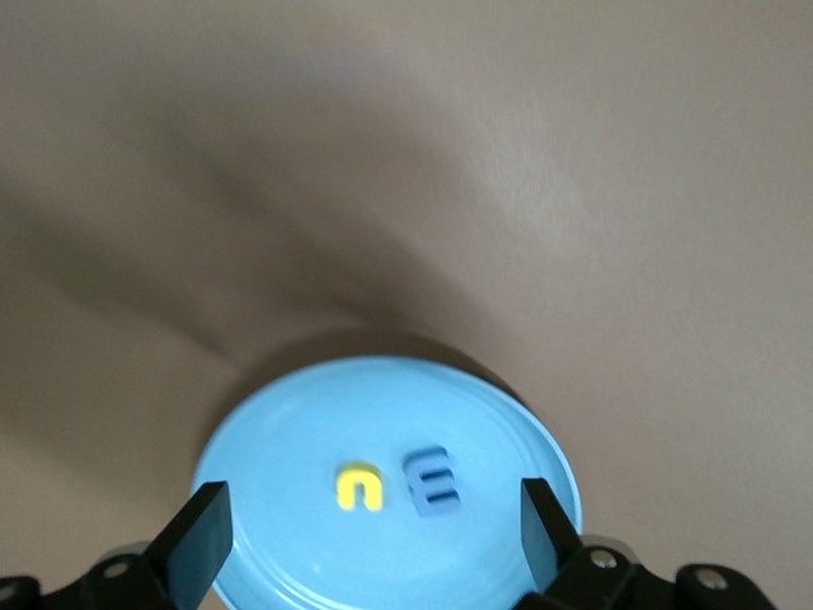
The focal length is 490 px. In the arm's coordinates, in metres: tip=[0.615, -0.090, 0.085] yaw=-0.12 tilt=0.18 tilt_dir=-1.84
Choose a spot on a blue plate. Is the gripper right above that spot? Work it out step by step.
Blue plate: pixel (374, 469)
Going straight down, the gripper lands at: (389, 386)
Gap right in the image ≈ -0.009 m
Gap up in the image ≈ -0.048 m
Image right, in the arm's axes = (cos(yaw), sin(yaw)) = (cos(-0.12), sin(-0.12)) = (0.993, -0.120)
Image up, in the arm's axes = (-sin(yaw), cos(yaw)) = (0.120, 0.993)
Move = gap right · image right + gap up · image up = -0.009 · (0.993, -0.120) + (-0.048) · (0.120, 0.993) = (-0.015, -0.047) m
Goal = tip + move = (0.615, -0.090) + (-0.015, -0.047) = (0.600, -0.137) m
Distance to move = √((-0.015)² + (-0.047)²) = 0.049 m
Lined up (within 0.02 m)? 0.049 ≥ 0.02, so no
